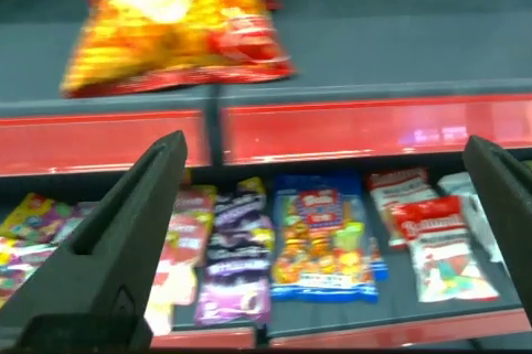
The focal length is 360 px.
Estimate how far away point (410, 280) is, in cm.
58.1
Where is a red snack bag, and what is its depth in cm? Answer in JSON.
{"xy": [429, 222], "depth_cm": 62.3}
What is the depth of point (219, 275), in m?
0.568
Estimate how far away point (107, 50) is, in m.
0.222
